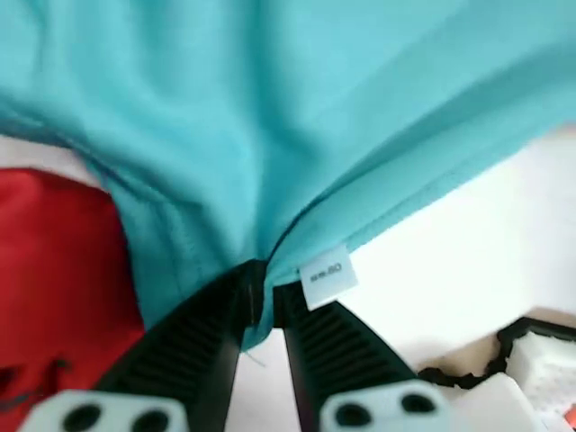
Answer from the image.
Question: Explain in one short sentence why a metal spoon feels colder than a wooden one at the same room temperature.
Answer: Metal conducts heat away from your hand faster than wood does.

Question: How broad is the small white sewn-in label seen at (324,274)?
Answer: ~1.5 cm

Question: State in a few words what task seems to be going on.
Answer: Picking up or handling cloth

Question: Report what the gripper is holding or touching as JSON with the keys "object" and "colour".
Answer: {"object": "cloth", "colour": "turquoise"}

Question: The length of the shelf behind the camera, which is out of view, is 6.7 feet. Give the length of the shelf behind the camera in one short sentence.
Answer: The shelf behind the camera is 6.7 feet long.

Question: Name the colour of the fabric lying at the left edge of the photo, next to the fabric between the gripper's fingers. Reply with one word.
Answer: Red

